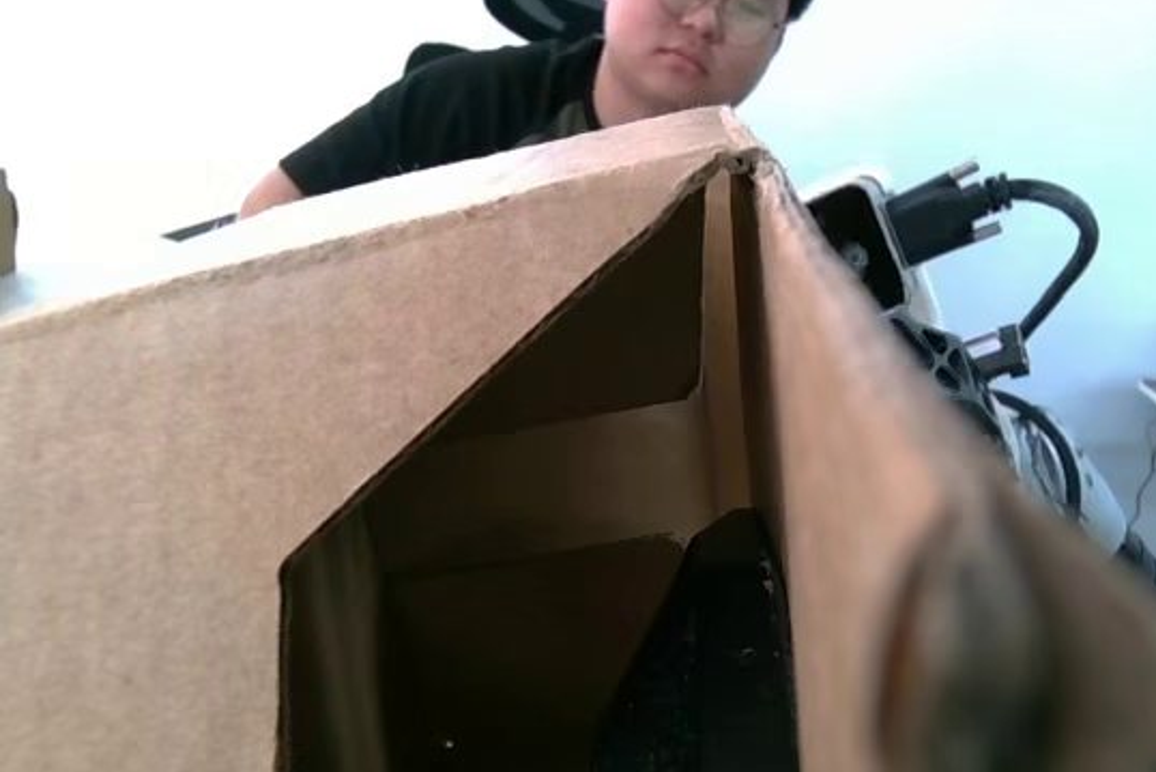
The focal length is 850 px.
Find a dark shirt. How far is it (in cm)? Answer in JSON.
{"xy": [488, 102], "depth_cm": 93.0}
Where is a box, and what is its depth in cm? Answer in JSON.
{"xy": [355, 495], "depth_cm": 5.5}
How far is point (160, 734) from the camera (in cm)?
5.6
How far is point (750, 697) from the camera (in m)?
0.07
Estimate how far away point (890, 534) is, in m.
0.07
